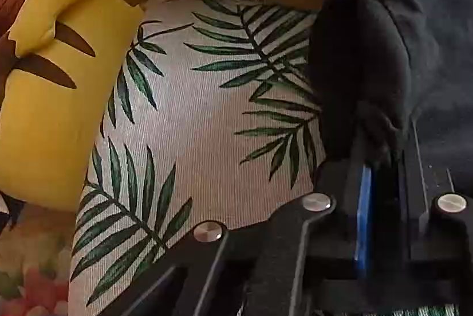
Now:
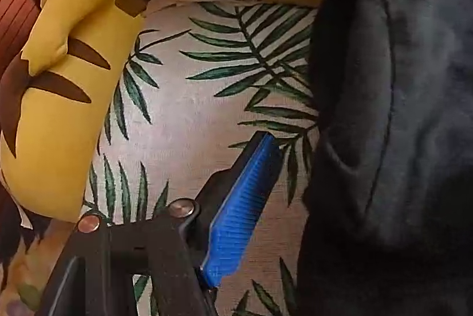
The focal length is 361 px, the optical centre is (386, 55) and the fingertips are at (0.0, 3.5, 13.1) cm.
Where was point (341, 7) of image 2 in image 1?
[341, 14]
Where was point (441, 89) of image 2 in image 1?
[427, 92]
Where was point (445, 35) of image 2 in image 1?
[432, 45]
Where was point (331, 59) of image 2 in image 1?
[337, 60]
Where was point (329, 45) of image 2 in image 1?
[332, 47]
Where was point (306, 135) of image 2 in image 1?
[306, 126]
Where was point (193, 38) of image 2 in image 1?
[197, 31]
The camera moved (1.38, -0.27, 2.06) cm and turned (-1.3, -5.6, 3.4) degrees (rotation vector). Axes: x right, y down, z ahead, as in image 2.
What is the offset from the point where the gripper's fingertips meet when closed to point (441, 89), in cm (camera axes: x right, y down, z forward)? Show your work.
Match in image 1: (427, 92)
Lens distortion: small
Without the rotation = (427, 92) rotated by (1.3, 5.6, -3.4) degrees = (465, 81)
Disparity in x = 465 - 441 = 24 px
Pixels from centre = 465 - 386 = 79 px
Depth = (focal length * move right - pixels from centre * move ahead) / disparity = (361 * 1.38 - 79 * 2.06) / 24 = (498.18 - 162.74) / 24 = 335.44 / 24 = 14.0 cm
Right of the camera = (x - centre x) * depth / focal length = (441 - 386) * 14.0 / 361 = 2.1 cm
Down from the camera = (y - centre y) * depth / focal length = (89 - 55) * 14.0 / 361 = 1.3 cm
From the fingertips = (right, down, depth) - fingertips = (2.1, 1.3, 14.0) - (0.0, 3.5, 13.1) = (2.1, -2.2, 0.9) cm
Would closing now pinch that exact spot? no
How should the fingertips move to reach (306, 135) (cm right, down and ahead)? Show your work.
Match in image 1: (306, 126)
Lens distortion: small
Without the rotation = (306, 126) rotated by (1.3, 5.6, -3.4) degrees = (347, 120)
Disparity in x = 347 - 306 = 41 px
Pixels from centre = 347 - 386 = -39 px
Depth = (focal length * move right - pixels from centre * move ahead) / disparity = (361 * 1.38 - (-39) * 2.06) / 41 = (498.18 - (-80.34)) / 41 = 578.52 / 41 = 14.1 cm
Right of the camera ~ -3.3 cm
Down from the camera ~ 3.2 cm
From the fingertips = (right, down, depth) - fingertips = (-3.3, 3.2, 14.1) - (0.0, 3.5, 13.1) = (-3.3, -0.3, 1.0) cm
Would closing now pinch that exact spot? maybe
